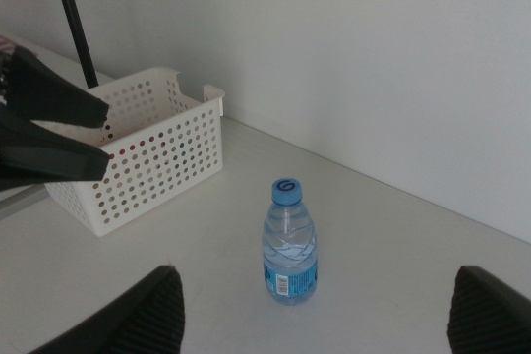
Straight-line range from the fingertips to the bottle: 35.5 cm.
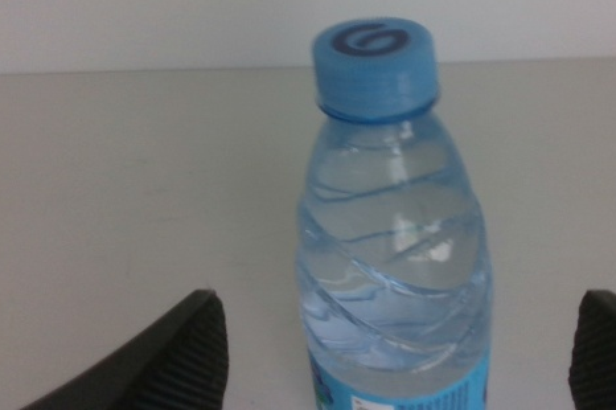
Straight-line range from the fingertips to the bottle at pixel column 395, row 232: 4.5 cm.
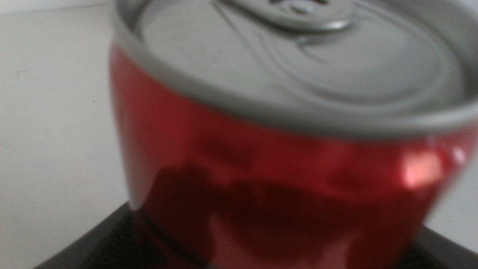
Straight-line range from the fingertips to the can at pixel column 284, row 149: 17.7 cm.
